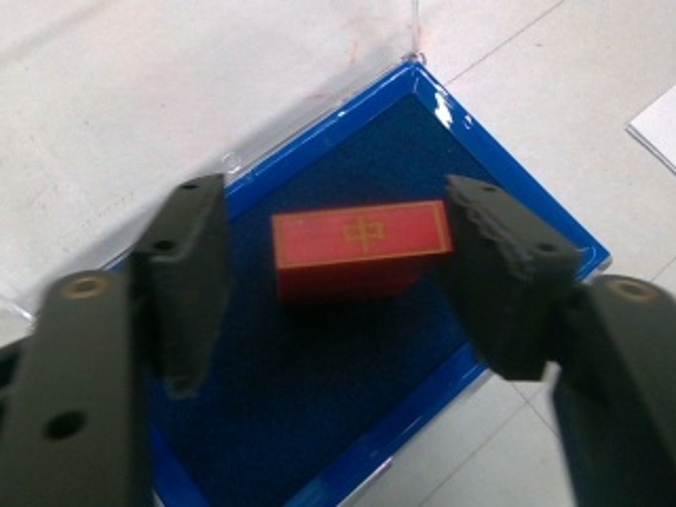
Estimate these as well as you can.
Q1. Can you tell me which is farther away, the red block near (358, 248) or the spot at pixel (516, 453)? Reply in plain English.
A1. the spot at pixel (516, 453)

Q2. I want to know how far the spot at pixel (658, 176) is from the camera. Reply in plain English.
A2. 161 mm, roughly.

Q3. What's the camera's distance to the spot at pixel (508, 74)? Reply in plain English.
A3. The camera is 168 mm from the spot at pixel (508, 74).

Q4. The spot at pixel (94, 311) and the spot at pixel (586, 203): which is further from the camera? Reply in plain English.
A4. Probably the spot at pixel (586, 203).

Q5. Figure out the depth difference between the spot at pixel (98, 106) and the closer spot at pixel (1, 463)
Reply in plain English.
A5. I'd say 103 mm.

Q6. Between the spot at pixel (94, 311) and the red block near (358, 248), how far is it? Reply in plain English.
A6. Roughly 46 mm in a straight line.

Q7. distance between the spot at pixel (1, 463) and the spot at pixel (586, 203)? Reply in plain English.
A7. Roughly 165 mm in a straight line.

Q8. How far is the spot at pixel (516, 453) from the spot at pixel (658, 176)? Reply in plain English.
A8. Around 104 mm.

